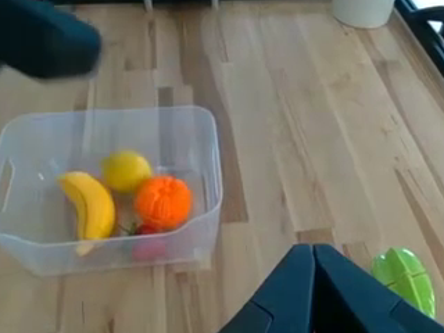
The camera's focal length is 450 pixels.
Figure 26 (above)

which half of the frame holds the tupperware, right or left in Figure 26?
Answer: left
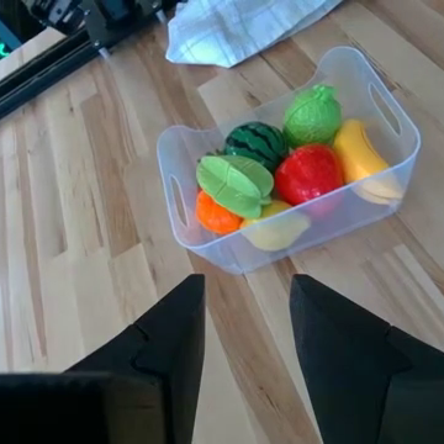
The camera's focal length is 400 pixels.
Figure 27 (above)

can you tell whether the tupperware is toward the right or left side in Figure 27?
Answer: right
